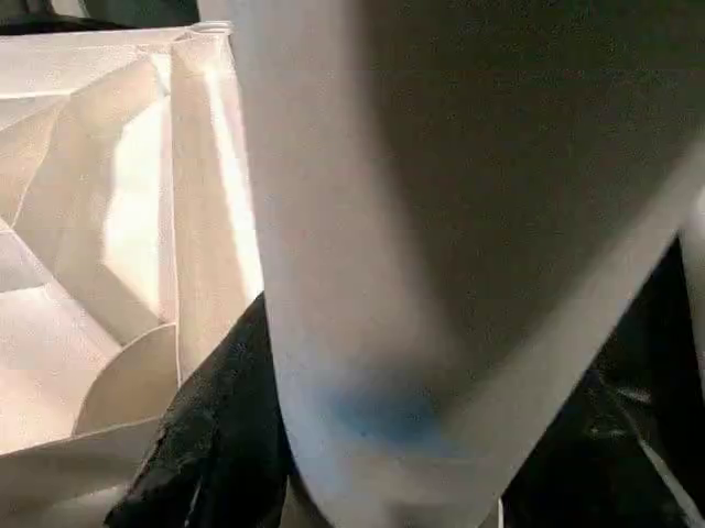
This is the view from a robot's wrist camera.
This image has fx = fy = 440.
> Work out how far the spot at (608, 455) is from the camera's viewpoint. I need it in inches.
Estimated at 2.4 inches.
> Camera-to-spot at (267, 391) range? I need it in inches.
Estimated at 2.9 inches.
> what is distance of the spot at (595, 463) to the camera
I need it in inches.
I'd say 2.4 inches.
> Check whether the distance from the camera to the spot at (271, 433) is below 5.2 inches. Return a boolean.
True
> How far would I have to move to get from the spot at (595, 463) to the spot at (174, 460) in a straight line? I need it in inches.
About 2.3 inches.
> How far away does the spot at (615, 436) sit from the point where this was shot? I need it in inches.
Depth: 2.5 inches.
